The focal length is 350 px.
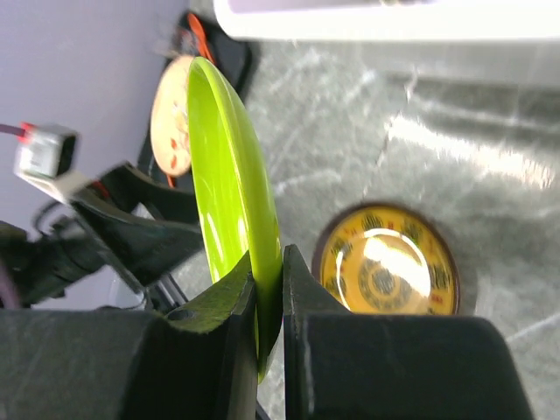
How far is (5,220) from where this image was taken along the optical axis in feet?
2.054

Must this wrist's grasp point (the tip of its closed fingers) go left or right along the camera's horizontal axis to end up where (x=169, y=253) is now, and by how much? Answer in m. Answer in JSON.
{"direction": "left", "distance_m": 0.100}

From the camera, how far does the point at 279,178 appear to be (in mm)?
434

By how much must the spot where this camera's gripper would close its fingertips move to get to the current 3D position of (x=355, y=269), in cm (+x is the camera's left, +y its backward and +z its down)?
(-7.5, -19.6, 4.4)

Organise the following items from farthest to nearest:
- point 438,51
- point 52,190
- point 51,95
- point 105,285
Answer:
point 105,285 > point 51,95 > point 52,190 > point 438,51

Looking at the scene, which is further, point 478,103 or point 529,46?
point 478,103

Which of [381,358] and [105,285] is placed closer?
[381,358]

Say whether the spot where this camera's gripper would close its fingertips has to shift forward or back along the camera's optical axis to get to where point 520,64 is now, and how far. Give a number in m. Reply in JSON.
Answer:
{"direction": "forward", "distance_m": 0.031}

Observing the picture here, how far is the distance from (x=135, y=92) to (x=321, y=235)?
517 mm

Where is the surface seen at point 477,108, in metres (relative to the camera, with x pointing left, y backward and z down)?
(-0.154, -0.275, -0.080)

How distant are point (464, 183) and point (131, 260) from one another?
28.8 centimetres

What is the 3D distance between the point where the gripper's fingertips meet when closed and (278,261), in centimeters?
3.7

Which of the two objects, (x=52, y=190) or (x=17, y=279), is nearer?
(x=52, y=190)

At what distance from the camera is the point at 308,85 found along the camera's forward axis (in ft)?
1.332

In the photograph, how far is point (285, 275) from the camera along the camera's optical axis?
0.105 metres

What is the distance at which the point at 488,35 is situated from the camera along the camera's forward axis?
4.74 inches

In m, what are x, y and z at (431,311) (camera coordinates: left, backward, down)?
(-0.122, -0.287, 0.086)

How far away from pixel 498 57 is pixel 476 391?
0.195 meters

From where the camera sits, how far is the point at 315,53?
0.401 metres

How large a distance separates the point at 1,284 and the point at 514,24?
394 millimetres

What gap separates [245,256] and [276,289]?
0.111 feet

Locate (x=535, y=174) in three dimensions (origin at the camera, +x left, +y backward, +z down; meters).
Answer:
(-0.180, -0.245, -0.024)

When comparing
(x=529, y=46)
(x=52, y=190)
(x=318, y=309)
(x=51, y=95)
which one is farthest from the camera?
(x=51, y=95)

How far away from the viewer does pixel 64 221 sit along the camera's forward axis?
1.078 ft

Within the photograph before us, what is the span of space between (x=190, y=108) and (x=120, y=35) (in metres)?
0.553

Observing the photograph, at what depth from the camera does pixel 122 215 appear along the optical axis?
29.1 cm

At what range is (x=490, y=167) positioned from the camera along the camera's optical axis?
266 millimetres
